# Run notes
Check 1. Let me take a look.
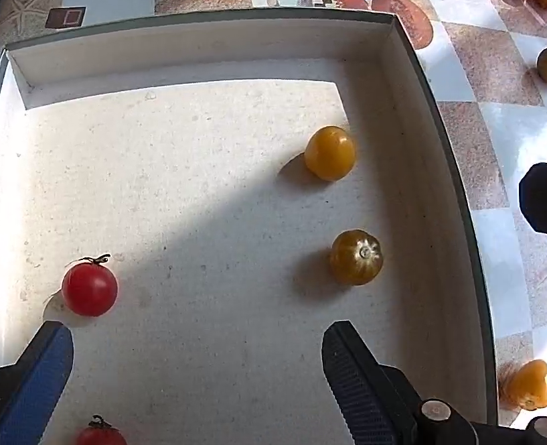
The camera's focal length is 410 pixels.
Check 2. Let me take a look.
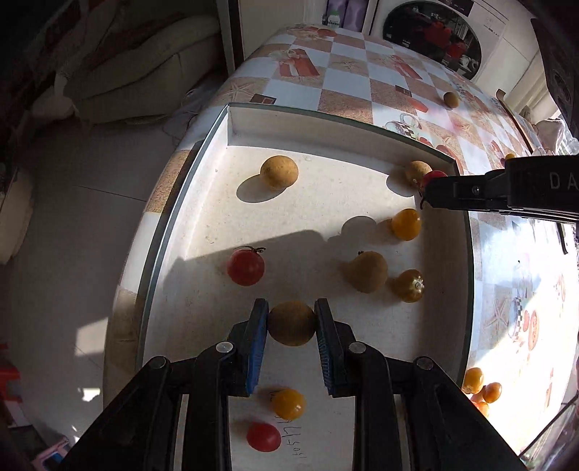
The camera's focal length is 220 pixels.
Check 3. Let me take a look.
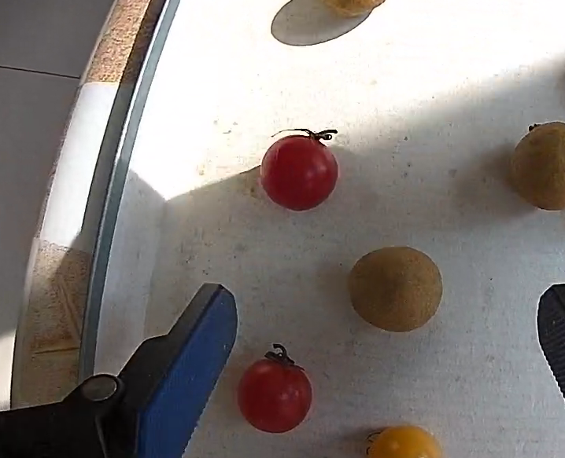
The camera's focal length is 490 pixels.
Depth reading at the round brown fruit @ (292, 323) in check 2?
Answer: 0.107 m.
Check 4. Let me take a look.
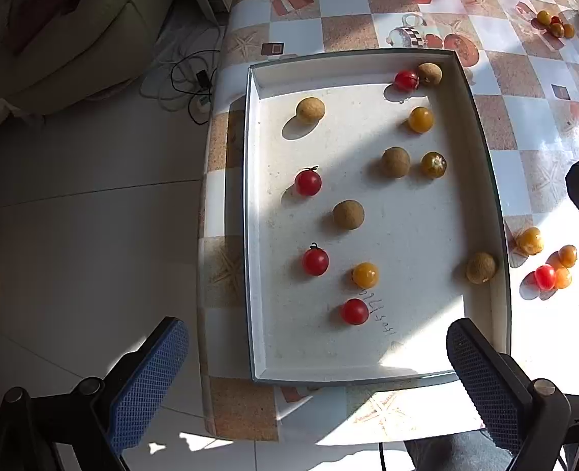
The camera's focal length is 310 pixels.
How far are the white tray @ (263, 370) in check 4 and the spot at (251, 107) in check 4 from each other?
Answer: 0.242 m.
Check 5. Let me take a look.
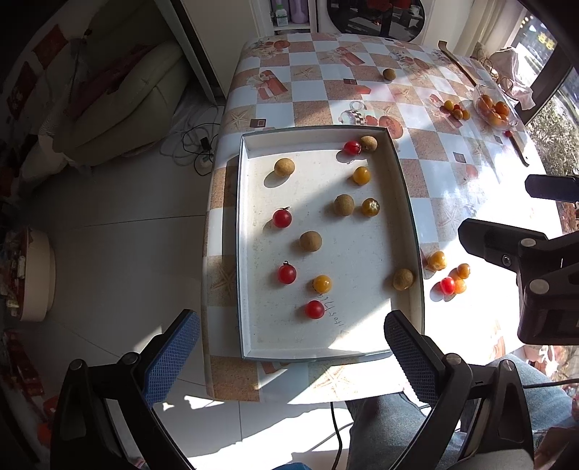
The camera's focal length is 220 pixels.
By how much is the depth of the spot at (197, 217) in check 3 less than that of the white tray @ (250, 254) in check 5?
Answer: 0.114 m.
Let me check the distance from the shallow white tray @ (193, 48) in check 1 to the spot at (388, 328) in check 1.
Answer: 0.167 m.
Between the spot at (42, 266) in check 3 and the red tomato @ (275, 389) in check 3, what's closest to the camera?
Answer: The red tomato @ (275, 389) in check 3.
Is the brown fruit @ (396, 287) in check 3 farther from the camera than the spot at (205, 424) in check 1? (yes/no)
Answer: No.
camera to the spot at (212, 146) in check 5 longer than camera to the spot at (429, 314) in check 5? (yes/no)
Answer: Yes.
